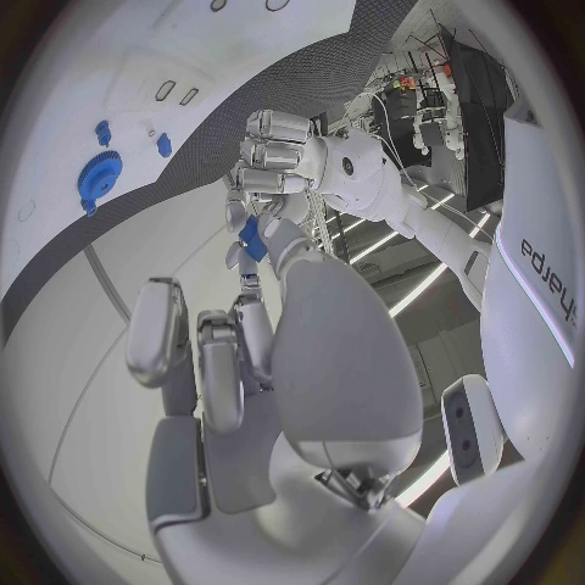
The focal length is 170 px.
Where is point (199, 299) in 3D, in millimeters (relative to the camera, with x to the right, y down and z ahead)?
(-622, 37, 1070)

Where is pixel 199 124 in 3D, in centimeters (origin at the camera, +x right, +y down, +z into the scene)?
(-14.2, -21.8, 19.1)

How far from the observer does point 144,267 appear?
0.762 metres

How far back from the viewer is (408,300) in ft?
5.584

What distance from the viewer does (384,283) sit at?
3364 mm

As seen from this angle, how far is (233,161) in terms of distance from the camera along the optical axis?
19.95 inches

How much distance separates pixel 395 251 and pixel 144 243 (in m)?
4.146

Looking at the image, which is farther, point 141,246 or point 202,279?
point 202,279

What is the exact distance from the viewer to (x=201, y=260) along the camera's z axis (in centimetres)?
107.2

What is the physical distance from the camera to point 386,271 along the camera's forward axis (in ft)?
11.278

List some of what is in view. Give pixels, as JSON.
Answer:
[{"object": "gear", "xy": [99, 177]}]

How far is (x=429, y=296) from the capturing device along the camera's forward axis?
229.5cm

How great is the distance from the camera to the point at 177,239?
0.929 metres

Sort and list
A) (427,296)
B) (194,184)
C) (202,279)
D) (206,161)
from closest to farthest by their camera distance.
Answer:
(206,161) → (194,184) → (202,279) → (427,296)

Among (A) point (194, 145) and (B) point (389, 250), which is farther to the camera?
(B) point (389, 250)

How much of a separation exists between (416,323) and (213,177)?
3.159 metres

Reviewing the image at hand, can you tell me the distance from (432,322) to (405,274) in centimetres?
125.0

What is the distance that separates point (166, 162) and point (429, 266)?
419.2 centimetres
